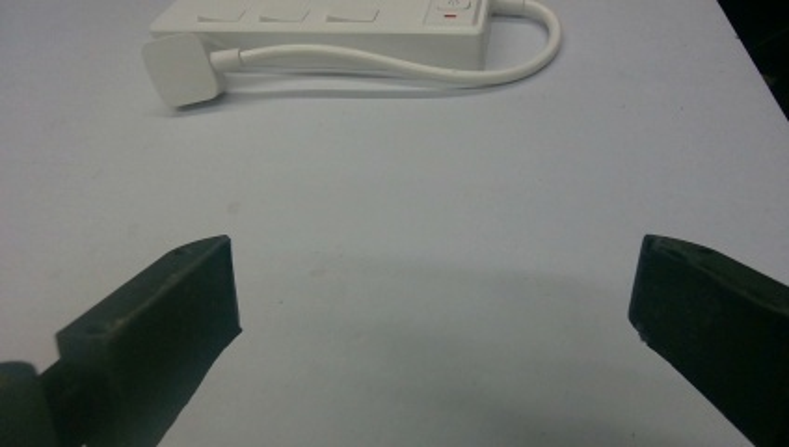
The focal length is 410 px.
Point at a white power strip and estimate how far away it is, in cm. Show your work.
Position in the image: (412, 38)
Edge pixels: (144, 53), (555, 53)
Span in pixels = 555 − 144 = 411 px
Real span ≈ 22.9 cm
Depth = focal length × real span ÷ span in pixels = 410 × 22.9 ÷ 411 = 22.8 cm
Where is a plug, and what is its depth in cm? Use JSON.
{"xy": [187, 79], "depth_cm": 22.8}
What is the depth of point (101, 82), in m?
0.272
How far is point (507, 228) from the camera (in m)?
0.167
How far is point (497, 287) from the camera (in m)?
0.152
